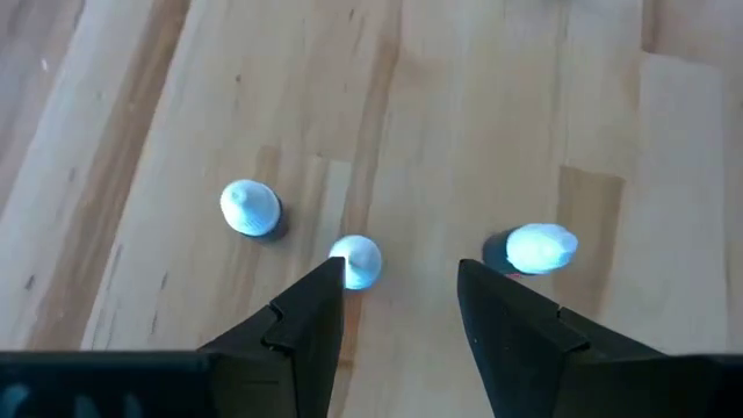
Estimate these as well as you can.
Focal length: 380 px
the white ribbed cap near (354,247) range from camera: 145 millimetres
